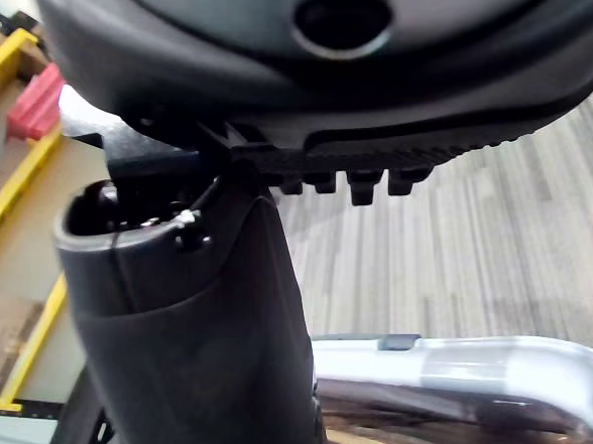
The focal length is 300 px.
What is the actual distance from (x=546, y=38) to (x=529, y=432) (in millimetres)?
172

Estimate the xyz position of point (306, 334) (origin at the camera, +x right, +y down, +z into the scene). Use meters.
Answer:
(0.003, 0.031, 0.084)

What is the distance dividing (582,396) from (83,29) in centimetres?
18.3

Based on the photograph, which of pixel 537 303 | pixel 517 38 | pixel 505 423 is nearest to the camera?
pixel 517 38

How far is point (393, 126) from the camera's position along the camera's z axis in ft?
0.18

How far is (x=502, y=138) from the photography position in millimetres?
60

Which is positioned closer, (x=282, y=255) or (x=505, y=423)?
(x=282, y=255)

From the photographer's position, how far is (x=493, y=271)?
61.8 cm

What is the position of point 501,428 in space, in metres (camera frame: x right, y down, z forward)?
(0.101, 0.102, 0.144)

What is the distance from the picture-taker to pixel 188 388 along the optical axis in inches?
2.29

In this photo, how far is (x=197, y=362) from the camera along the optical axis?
0.06 m

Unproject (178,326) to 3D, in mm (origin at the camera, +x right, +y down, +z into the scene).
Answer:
(-20, 18, 53)

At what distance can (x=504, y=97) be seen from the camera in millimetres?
49

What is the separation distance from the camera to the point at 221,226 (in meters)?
0.05

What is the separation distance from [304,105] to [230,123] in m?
0.01

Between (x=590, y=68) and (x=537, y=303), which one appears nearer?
(x=590, y=68)

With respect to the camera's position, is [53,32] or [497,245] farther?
[497,245]

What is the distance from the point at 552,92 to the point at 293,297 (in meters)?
0.07

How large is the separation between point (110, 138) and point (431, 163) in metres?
0.07

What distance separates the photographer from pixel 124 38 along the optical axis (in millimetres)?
44

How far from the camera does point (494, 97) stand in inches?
1.92

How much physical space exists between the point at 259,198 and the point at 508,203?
2.527ft

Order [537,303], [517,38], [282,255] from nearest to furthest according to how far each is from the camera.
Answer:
1. [517,38]
2. [282,255]
3. [537,303]
